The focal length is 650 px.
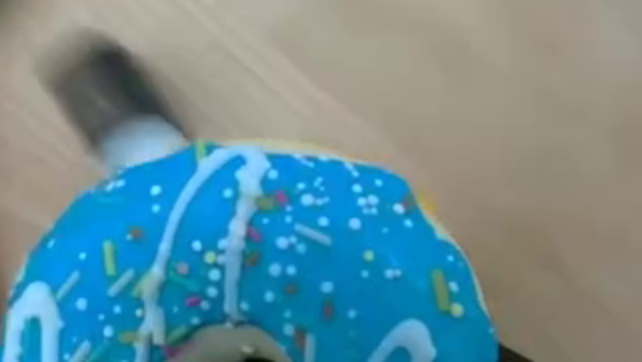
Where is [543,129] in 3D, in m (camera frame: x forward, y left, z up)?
(0.138, -0.047, 0.011)

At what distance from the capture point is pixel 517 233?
13.7 centimetres

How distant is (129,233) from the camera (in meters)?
0.089

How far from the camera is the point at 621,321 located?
0.428 ft

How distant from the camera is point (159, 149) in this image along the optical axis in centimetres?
14.5

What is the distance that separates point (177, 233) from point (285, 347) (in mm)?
21

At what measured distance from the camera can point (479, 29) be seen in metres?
0.144

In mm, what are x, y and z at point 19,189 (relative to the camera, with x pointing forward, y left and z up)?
(164, 77, -2)

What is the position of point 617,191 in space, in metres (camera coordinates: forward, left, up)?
(0.134, -0.061, -0.002)

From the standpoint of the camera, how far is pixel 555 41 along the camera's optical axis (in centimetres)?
14.0

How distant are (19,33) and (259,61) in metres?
0.066

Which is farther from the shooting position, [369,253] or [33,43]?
[33,43]

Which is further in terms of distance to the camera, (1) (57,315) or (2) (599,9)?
(2) (599,9)

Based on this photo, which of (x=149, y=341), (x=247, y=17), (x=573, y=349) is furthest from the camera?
(x=247, y=17)

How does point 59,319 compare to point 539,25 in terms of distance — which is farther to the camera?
point 539,25

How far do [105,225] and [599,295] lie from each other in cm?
9.9

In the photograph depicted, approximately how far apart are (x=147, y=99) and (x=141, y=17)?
2.6 cm

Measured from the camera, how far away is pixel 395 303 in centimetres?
8.2

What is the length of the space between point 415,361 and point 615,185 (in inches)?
2.96

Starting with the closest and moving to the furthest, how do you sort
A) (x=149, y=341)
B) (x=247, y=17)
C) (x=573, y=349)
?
(x=149, y=341), (x=573, y=349), (x=247, y=17)

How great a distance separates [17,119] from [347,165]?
0.111 metres

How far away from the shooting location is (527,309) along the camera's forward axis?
0.135m

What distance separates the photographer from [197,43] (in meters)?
0.159
